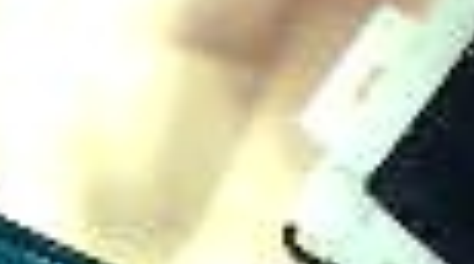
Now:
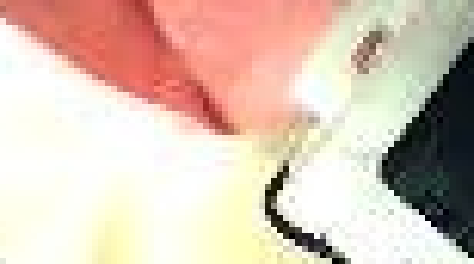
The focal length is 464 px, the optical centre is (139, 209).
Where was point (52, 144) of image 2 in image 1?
[45, 14]
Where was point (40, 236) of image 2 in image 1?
[33, 148]
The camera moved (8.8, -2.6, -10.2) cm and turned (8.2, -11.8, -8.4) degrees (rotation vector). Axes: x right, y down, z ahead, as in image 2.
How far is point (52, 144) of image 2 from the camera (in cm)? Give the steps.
In image 1: (45, 14)
Lens distortion: too large to triangulate
Depth by eye: about 38.5 cm
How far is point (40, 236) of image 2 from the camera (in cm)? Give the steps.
In image 1: (33, 148)
Lens distortion: small
Corrected for the turn = (33, 148) rotated by (-8.2, 11.8, 8.4) degrees = (136, 208)
Shift in x = 136 - 40 = 96 px
Pixels from centre = 136 - 139 = -3 px
Depth = (focal length * move right - pixels from centre * move ahead) / shift = (464 * 8.8 - (-3) * (-10.2)) / 96 = (4083.2 - 30.6) / 96 = 4052.6 / 96 = 42.2 cm
